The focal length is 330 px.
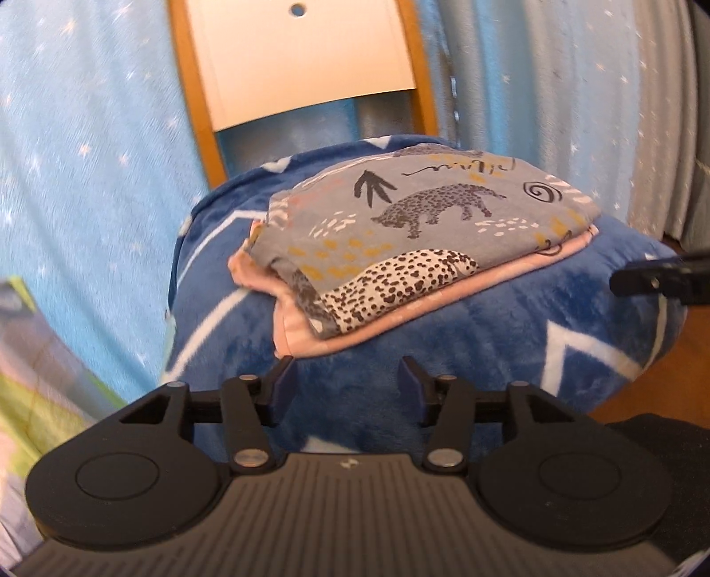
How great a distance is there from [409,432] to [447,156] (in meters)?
0.254

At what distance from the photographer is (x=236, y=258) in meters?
0.242

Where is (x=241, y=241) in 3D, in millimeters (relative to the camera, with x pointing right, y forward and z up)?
(-104, 301, 40)

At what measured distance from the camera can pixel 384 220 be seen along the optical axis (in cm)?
22.8

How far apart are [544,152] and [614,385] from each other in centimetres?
45.5

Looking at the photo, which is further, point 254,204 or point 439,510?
point 254,204

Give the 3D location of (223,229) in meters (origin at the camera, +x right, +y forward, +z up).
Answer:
(-0.140, 0.341, 0.059)

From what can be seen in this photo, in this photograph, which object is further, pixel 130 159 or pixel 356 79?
pixel 356 79

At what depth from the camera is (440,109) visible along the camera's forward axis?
1.474 feet

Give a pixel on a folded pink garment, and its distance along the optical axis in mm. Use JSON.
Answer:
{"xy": [427, 304], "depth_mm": 184}

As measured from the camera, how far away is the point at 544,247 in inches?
7.70

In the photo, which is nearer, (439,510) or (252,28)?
(439,510)

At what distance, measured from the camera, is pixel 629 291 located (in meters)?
0.162

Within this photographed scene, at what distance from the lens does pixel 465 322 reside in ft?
0.588

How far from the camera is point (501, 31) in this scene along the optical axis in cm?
35.2

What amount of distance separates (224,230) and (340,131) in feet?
0.819

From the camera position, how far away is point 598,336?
0.531 ft

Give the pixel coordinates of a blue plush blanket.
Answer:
(466, 369)

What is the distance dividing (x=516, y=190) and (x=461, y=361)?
15.3 centimetres
